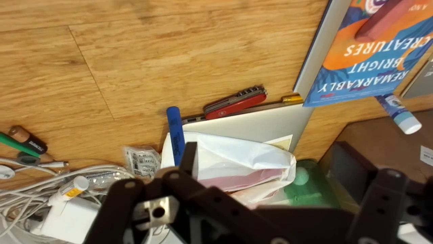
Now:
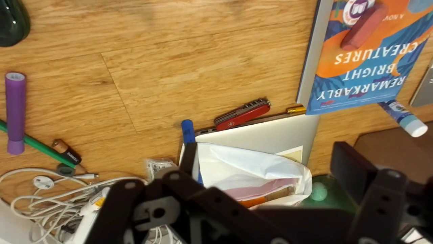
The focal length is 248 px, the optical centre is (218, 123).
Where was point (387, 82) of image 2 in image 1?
[390, 76]
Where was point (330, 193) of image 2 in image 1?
[311, 176]
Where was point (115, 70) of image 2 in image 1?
[87, 49]
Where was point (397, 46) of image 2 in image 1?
[411, 39]
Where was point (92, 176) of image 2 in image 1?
[61, 164]
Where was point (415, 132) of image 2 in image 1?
[409, 130]
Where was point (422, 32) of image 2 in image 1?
out of view
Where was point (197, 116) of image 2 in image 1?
[185, 103]
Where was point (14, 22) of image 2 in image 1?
out of view
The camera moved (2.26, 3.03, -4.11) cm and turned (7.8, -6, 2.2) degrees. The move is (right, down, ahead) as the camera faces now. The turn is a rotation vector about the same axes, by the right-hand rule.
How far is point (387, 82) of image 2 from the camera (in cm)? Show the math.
Same point in image 1: (390, 76)
Lens distortion: small
Corrected for the turn = (390, 76) rotated by (-7.8, 6, -2.2) degrees = (426, 100)
Shift in x = 426 - 387 = 39 px
Pixels from centre = 426 - 218 = 208 px
Depth = (focal length * move right - pixels from centre * move ahead) / shift = (248 * 2.26 - 208 * (-4.11)) / 39 = (560.48 - (-854.88)) / 39 = 1415.36 / 39 = 36.3 cm
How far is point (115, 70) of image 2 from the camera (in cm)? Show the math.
Same point in image 1: (87, 49)
Lens distortion: small
Corrected for the turn = (87, 49) rotated by (-7.8, 6, -2.2) degrees = (120, 91)
Shift in y = 91 - 70 = 21 px
Pixels from centre = 91 - 123 = -32 px
Depth = (focal length * move down - pixels from centre * move ahead) / shift = (248 * 3.03 - (-32) * (-4.11)) / 21 = (751.44 - 131.52) / 21 = 619.92 / 21 = 29.5 cm
